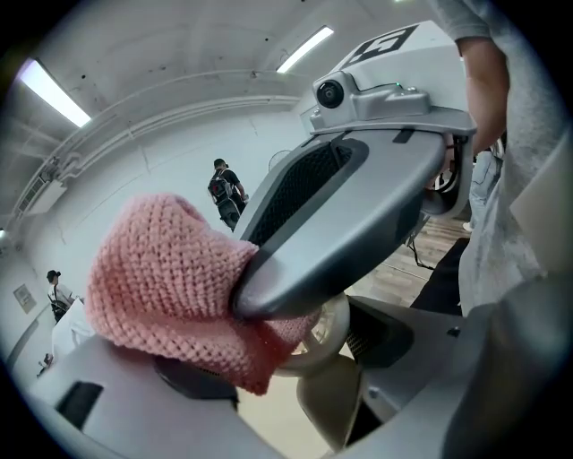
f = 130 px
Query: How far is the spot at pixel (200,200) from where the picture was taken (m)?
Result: Approx. 2.427 meters
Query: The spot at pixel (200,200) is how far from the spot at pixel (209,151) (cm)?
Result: Approx. 104.8 centimeters
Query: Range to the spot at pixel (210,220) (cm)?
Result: Approx. 262.0 centimeters
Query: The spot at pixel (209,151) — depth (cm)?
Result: Approx. 232.5 centimeters
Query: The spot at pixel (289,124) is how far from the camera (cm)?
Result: Approx. 316.7 centimeters
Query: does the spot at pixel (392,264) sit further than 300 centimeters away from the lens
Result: Nope
